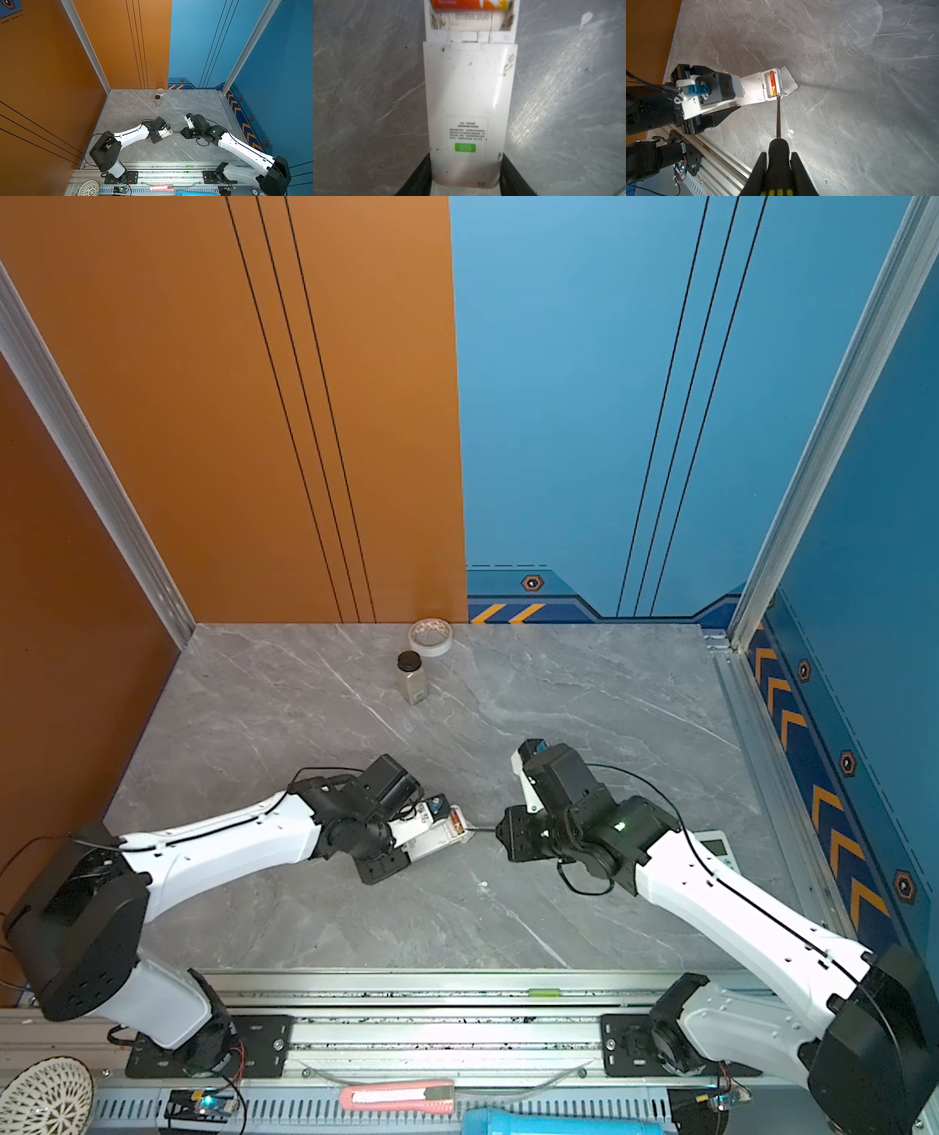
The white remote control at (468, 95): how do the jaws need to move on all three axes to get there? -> 0.3 cm to the right, 5.7 cm up, 0.0 cm forward
